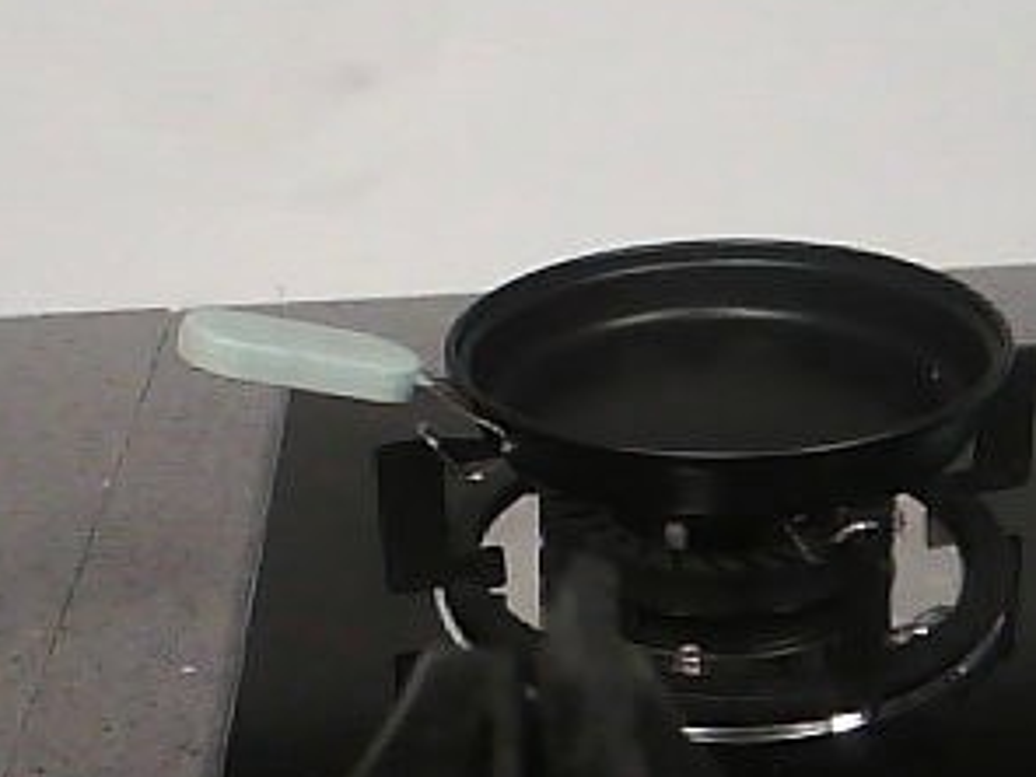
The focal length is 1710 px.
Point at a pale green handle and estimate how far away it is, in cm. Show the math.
Pixel: (306, 355)
Endpoints: (178, 333), (423, 377)
Span in the image = √((423 - 178)² + (377 - 333)²) = 249 px
Real span ≈ 6.5 cm
Distance = focal length · real span / span in the image = 1710 · 6.5 / 249 = 44.6 cm
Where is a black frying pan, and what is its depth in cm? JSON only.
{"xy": [670, 379], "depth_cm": 54.5}
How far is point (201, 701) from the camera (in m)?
0.500
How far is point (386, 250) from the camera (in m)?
0.778
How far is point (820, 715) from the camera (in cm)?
46.3
